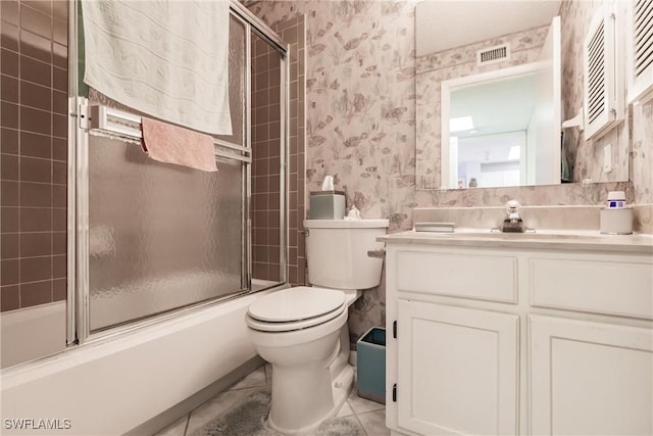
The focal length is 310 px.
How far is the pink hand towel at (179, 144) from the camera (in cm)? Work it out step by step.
Endpoints: (141, 136), (215, 156)
Real size ≈ 31.6 cm
Apparent size = √((215 − 141)² + (156 − 136)²) = 77 px
Depth = focal length × real size / apparent size = 310 × 31.6 / 77 = 127.2 cm
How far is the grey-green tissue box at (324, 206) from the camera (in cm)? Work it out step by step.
Endpoints: (308, 204), (346, 204)
Real size ≈ 20.4 cm
Apparent size = 346 − 308 = 38 px
Depth = focal length × real size / apparent size = 310 × 20.4 / 38 = 166.4 cm
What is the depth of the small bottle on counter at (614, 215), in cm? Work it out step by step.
Endpoints: (616, 190), (616, 234)
Real size ≈ 15.2 cm
Apparent size = 234 − 190 = 44 px
Depth = focal length × real size / apparent size = 310 × 15.2 / 44 = 107.1 cm
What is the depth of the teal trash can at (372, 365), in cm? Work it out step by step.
Endpoints: (374, 326), (374, 401)
Real size ≈ 33.6 cm
Apparent size = 401 − 326 = 75 px
Depth = focal length × real size / apparent size = 310 × 33.6 / 75 = 138.9 cm
